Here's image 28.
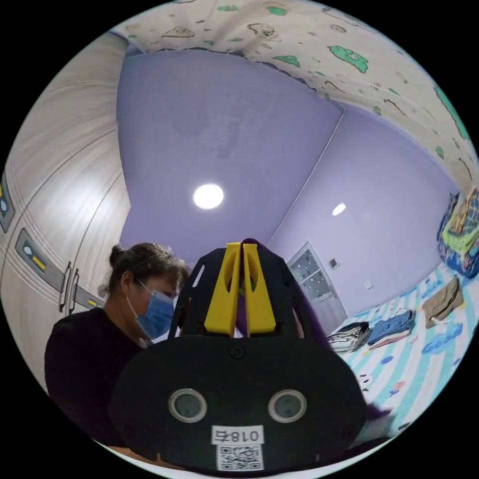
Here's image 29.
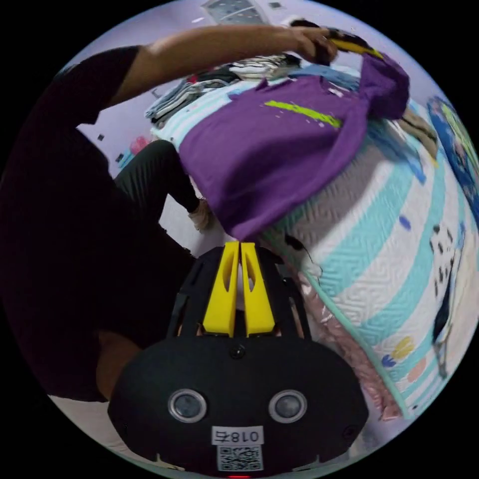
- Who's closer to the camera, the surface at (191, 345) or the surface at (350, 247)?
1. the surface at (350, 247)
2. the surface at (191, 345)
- 2.
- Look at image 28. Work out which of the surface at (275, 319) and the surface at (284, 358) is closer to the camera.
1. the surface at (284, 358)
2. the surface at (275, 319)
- 1.
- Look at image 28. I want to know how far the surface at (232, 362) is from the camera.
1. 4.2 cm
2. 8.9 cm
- 1.
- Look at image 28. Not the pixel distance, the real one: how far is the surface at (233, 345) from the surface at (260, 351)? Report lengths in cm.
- 1.0 cm
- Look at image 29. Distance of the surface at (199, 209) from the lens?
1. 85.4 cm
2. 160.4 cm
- 1.
